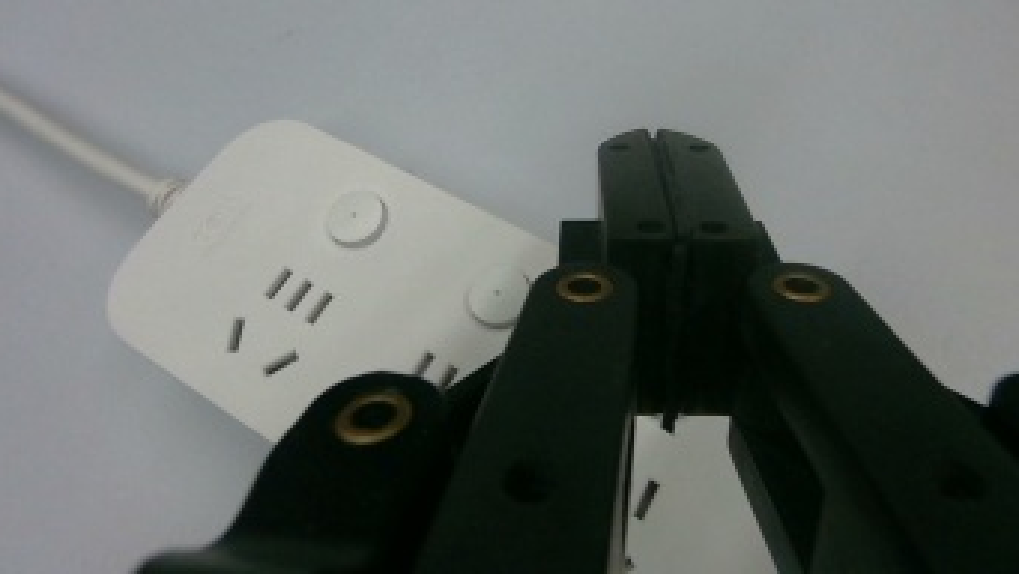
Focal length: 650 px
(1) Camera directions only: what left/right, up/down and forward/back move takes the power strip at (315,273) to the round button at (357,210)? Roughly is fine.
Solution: 8mm right; 15mm up; 5mm forward
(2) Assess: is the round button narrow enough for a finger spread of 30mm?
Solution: yes
